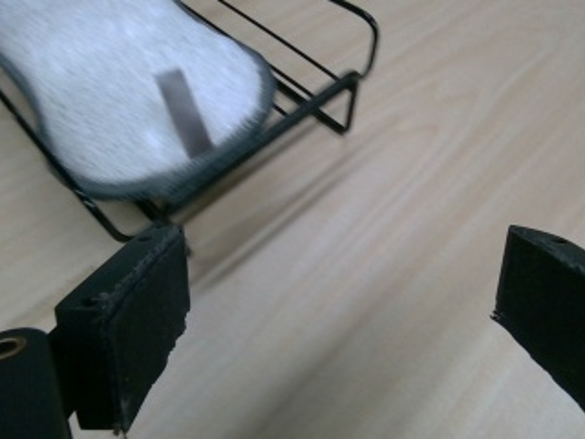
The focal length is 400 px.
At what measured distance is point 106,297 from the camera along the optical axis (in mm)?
66

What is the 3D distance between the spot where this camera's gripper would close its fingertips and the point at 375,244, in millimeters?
77

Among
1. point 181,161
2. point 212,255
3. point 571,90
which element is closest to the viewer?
point 181,161

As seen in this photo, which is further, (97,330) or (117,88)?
(117,88)

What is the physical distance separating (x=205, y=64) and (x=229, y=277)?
9.2 cm

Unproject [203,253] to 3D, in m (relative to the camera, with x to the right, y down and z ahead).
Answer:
(-0.041, 0.016, 0.185)

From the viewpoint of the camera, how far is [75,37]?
0.177m

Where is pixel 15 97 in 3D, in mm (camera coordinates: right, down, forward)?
(-162, -71, 238)

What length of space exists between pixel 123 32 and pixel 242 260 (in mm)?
114

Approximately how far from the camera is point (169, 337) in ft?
0.282

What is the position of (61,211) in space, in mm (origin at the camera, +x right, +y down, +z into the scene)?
(-113, -4, 198)

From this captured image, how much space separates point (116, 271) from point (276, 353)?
10.2 cm

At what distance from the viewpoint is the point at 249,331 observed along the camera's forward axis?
0.167 m

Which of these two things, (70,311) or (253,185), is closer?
(70,311)

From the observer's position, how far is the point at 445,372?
15.7 cm

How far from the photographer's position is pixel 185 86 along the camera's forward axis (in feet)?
0.534

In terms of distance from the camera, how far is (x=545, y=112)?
0.751 feet

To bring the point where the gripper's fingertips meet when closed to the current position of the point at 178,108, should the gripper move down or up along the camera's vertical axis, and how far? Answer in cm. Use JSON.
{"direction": "up", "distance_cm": 5.1}

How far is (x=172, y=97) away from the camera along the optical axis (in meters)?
0.160

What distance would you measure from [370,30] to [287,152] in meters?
0.122

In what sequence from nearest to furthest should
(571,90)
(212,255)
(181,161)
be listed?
(181,161), (212,255), (571,90)

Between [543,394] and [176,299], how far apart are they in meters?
0.150

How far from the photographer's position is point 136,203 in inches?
7.68

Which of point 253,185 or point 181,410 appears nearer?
point 181,410

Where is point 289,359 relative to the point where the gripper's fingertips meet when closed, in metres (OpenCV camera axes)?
(-0.015, 0.049, 0.048)

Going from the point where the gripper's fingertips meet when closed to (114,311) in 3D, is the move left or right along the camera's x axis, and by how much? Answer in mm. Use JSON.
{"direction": "left", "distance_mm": 43}

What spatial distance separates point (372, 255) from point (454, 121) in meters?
0.101
